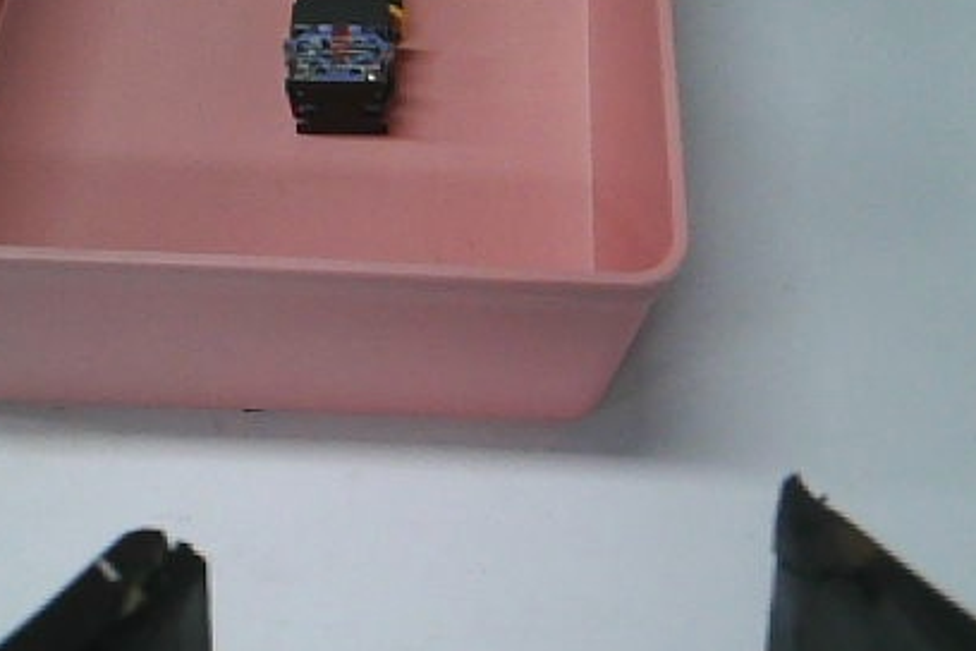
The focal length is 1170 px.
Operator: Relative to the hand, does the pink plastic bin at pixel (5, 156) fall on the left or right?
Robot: Left
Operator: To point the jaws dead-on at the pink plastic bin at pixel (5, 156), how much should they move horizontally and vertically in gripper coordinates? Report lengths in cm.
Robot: 16.0 cm to the left; 3.0 cm down
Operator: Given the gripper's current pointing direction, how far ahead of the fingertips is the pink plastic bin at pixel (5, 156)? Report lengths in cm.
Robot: ~29.5 cm
